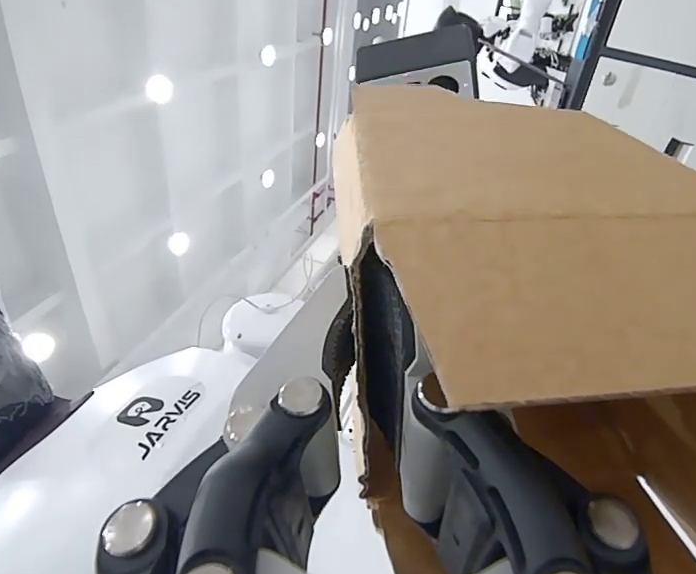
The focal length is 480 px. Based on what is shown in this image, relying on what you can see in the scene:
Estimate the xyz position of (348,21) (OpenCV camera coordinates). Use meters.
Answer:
(-0.044, -3.461, 6.212)

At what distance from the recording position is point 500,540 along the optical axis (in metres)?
0.068

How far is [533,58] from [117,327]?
398.5 cm

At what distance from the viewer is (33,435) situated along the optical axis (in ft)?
1.581

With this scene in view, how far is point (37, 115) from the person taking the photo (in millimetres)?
3449

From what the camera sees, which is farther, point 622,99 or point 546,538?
point 622,99

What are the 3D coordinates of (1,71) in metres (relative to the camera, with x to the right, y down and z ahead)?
(-2.259, -1.393, 3.229)

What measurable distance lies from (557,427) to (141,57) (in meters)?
4.703

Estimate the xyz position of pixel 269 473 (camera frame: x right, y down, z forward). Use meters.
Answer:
(-0.013, 0.029, 0.077)

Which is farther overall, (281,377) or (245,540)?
(281,377)

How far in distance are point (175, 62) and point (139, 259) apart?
1775 millimetres

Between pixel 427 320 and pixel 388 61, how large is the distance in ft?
0.694

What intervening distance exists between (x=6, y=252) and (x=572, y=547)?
437.4cm

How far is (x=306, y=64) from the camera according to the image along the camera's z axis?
5.996 metres

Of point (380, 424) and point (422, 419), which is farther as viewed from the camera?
point (380, 424)

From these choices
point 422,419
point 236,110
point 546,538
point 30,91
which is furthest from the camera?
point 236,110

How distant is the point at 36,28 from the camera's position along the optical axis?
329.4 cm

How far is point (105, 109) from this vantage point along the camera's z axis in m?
3.879

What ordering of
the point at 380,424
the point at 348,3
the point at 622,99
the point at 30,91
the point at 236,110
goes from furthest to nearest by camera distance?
1. the point at 348,3
2. the point at 236,110
3. the point at 30,91
4. the point at 622,99
5. the point at 380,424

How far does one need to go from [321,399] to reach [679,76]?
0.956 meters

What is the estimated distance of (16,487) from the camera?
39.4cm

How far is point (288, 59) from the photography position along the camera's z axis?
18.541 ft

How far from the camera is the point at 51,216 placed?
3.685 m
